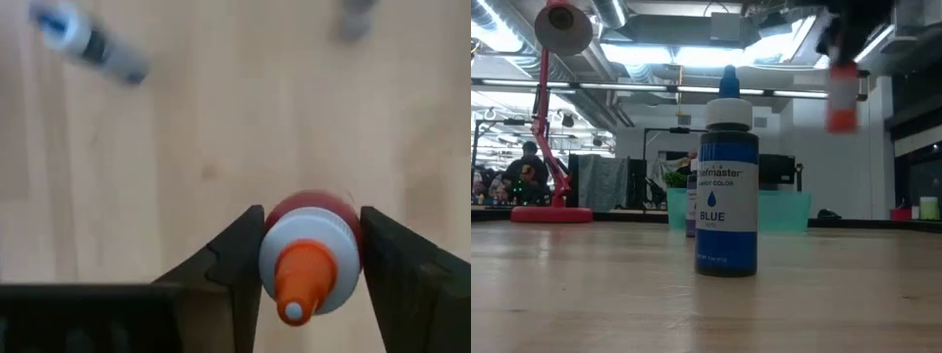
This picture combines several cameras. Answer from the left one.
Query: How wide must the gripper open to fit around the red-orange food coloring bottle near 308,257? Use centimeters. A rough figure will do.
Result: About 3 centimetres
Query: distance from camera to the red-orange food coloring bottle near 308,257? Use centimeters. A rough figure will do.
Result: About 8 centimetres
